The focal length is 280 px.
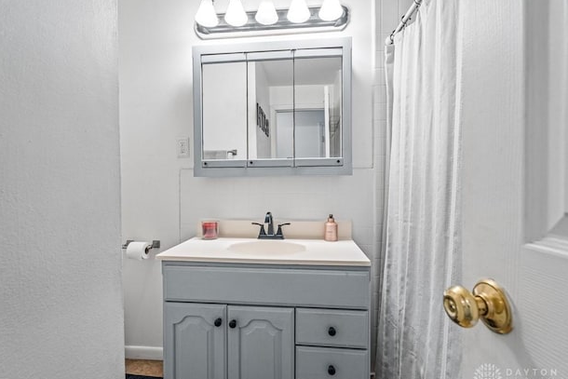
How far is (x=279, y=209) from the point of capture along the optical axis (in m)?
1.62

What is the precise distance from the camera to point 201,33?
1.60m

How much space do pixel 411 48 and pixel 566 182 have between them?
3.68ft

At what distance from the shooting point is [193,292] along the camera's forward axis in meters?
1.21

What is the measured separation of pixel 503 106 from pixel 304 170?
122 cm

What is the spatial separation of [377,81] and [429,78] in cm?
54

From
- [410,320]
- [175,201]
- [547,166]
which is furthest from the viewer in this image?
[175,201]

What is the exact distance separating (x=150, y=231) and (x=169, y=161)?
444 mm

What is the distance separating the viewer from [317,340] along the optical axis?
3.77 ft

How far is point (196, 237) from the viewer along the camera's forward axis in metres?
1.62

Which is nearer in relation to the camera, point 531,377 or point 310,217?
point 531,377

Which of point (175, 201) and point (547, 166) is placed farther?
point (175, 201)

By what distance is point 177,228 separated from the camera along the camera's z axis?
168 cm

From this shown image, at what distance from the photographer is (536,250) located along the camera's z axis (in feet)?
0.98

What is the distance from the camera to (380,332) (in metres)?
1.47

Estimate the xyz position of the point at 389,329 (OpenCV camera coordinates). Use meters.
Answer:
(0.52, 0.69, 1.37)

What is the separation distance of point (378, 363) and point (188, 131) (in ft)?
5.46

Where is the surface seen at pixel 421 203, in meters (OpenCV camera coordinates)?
(0.53, 0.05, 1.08)

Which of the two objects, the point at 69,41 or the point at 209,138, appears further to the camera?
the point at 209,138

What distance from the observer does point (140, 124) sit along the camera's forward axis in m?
1.69

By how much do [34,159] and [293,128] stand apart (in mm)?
1307

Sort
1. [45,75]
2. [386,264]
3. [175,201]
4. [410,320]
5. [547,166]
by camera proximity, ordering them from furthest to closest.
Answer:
[175,201]
[386,264]
[410,320]
[45,75]
[547,166]

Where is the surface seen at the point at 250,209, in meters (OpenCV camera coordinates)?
(-0.20, 0.12, 1.64)
